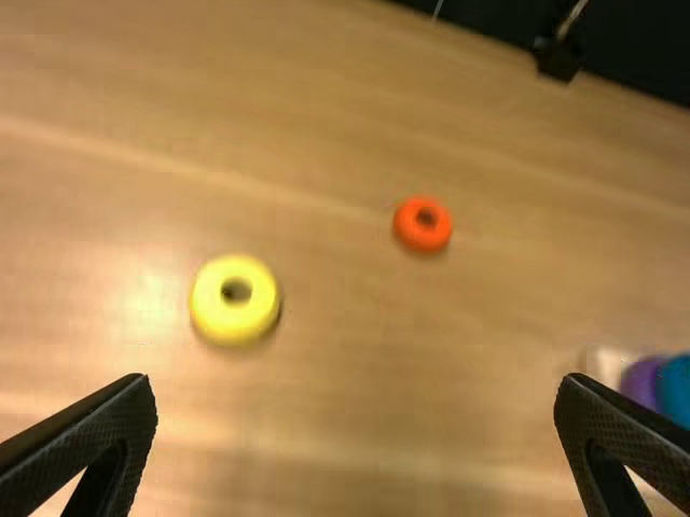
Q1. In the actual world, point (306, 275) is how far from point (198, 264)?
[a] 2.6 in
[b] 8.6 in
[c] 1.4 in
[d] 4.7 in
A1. a

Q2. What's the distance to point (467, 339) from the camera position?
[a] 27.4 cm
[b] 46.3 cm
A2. a

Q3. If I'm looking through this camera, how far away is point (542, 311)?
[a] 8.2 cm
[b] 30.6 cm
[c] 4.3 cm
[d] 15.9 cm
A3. b

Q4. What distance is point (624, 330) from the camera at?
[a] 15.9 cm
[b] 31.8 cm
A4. b

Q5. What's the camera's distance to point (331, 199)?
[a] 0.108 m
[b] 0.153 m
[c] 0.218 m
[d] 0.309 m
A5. d

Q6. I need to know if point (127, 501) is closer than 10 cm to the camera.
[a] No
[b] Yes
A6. b

